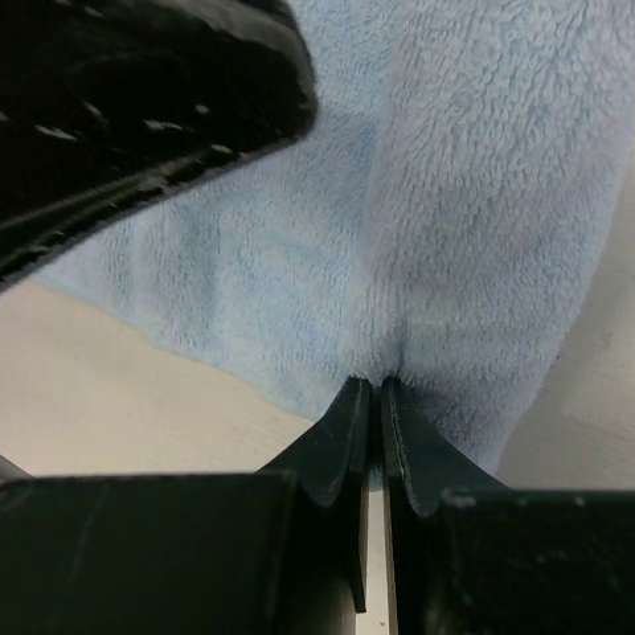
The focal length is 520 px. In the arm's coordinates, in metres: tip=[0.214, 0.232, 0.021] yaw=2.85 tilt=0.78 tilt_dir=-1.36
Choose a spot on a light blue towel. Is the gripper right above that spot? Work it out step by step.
Light blue towel: pixel (502, 199)
Going straight down, the gripper lands at: (396, 374)
Offset right in the picture ≈ 0.035 m
Offset up in the picture ≈ 0.052 m
Picture right, in the arm's axes = (cos(yaw), sin(yaw)) = (cos(2.85), sin(2.85)) = (-0.958, 0.287)
Picture up, in the arm's axes = (-sin(yaw), cos(yaw)) = (-0.287, -0.958)
Move = offset right × picture right + offset up × picture up = 0.035 × (-0.958, 0.287) + 0.052 × (-0.287, -0.958) = (-0.048, -0.040) m
New position = tip + move = (0.214, 0.232) + (-0.048, -0.040) = (0.166, 0.192) m
Length of the move = √((-0.048)² + (-0.040)²) = 0.062 m
Lined up (within 0.02 m)? 0.062 ≥ 0.02, so no
